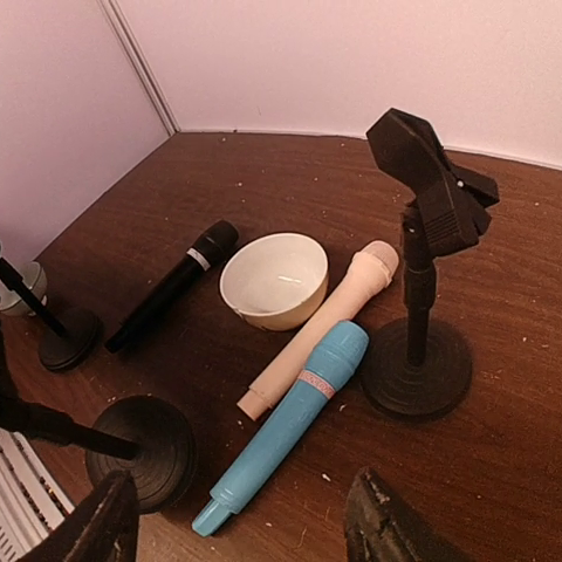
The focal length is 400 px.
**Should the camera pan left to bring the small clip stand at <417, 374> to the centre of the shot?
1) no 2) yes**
1

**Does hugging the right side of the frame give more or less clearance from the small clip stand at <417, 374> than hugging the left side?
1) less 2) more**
1

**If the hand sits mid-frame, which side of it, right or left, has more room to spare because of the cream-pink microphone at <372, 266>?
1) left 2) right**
1

